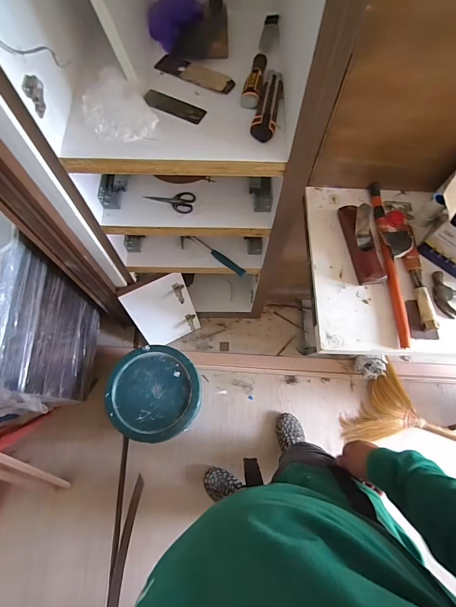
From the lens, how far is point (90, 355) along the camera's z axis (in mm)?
1165

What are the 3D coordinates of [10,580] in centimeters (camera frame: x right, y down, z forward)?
(-74.9, 95.3, 109.4)

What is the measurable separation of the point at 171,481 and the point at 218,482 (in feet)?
0.578

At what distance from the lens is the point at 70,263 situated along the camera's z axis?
2.827ft

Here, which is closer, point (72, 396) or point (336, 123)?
point (336, 123)

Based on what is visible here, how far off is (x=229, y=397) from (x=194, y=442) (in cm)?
21.9

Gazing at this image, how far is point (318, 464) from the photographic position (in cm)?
58.9

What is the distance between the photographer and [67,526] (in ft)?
3.803

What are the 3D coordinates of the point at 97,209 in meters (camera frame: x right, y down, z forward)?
(-0.316, -0.229, 0.771)

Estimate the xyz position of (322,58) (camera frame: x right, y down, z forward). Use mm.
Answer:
(126, -326, 424)

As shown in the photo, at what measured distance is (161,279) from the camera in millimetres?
1123

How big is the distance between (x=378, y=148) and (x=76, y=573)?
160.9cm

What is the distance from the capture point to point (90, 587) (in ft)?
3.675

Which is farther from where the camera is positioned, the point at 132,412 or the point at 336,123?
the point at 132,412

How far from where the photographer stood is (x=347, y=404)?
129.1 cm

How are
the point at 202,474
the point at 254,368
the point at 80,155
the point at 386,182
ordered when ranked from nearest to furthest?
the point at 80,155 < the point at 386,182 < the point at 202,474 < the point at 254,368

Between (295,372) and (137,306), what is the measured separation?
0.700 metres

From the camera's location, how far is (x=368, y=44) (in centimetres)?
50.8

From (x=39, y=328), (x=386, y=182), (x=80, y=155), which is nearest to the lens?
(x=80, y=155)

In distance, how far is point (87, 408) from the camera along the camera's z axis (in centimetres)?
128.9

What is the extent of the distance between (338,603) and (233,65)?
2.778ft

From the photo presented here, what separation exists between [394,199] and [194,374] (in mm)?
757

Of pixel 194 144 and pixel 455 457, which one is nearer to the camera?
pixel 194 144
